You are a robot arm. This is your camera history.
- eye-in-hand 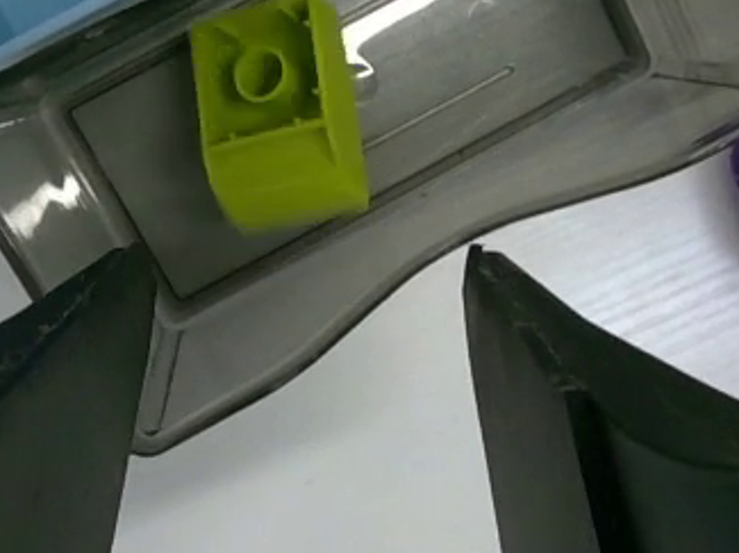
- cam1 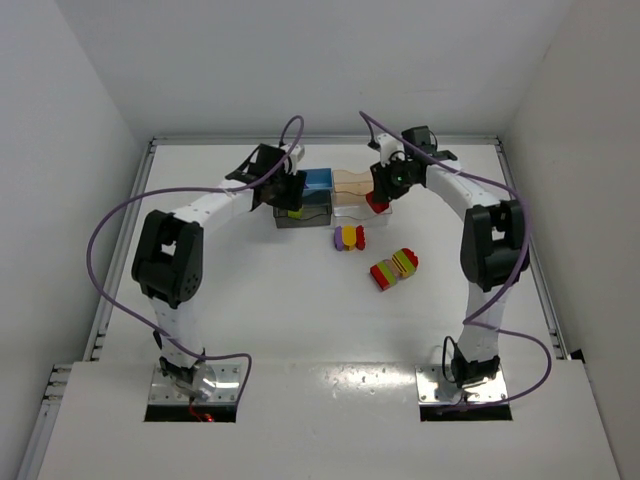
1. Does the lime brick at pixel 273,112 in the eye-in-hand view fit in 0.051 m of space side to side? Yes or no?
Yes
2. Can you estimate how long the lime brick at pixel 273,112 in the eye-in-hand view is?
Roughly 0.06 m
